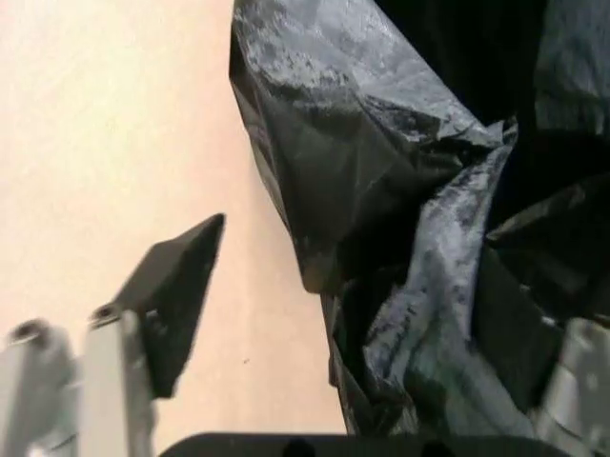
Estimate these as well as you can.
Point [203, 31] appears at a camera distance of 19.2 cm.
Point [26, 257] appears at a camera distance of 22.9 cm.
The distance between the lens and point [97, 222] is 22.7 cm.
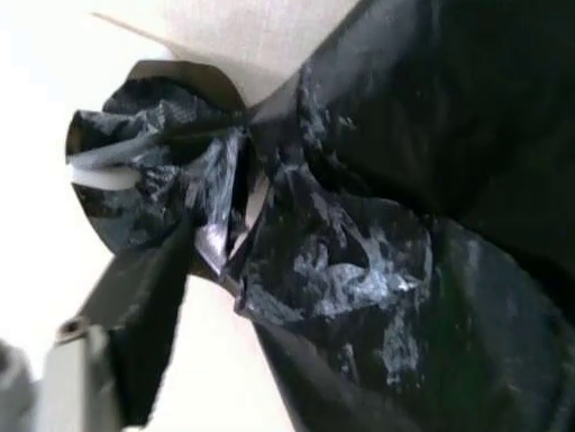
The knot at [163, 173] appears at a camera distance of 10.5 cm.
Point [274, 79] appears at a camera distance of 13.5 cm.
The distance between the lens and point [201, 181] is 10.4 cm.
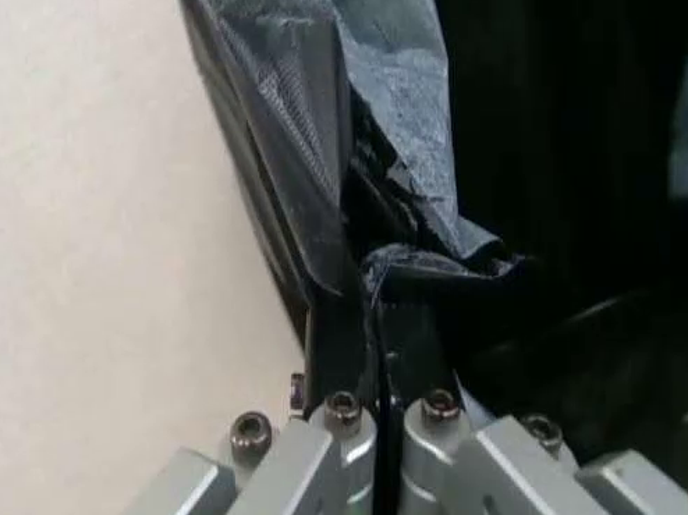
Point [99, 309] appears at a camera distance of 23.6 cm.
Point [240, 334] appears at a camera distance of 25.7 cm.
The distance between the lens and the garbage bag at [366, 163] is 12.8 cm.
